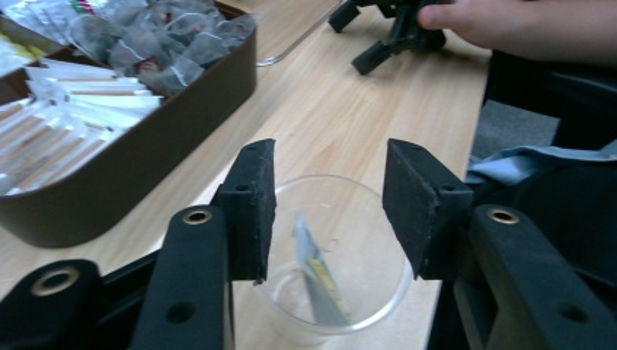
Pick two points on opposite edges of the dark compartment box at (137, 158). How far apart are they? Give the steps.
True size ≈ 22.1 cm
Edge pixels: (17, 237), (254, 83)
Size in pixels = sqrt((254 - 17)^2 + (237 - 83)^2) = 283 px
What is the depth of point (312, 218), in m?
0.252
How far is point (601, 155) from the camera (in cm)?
31.8
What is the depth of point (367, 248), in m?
0.235
